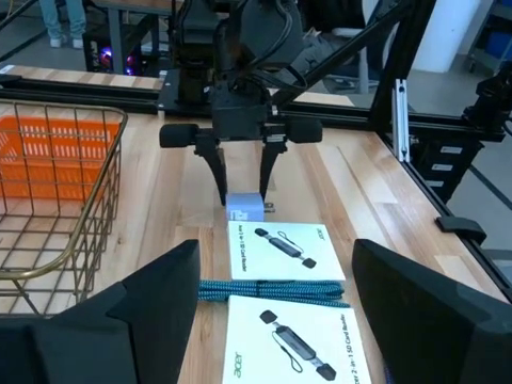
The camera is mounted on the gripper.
Figure out the distance from the fingertips to the white box seen at 273,326.
A) 0.337 m B) 0.544 m C) 0.877 m D) 0.209 m
D)

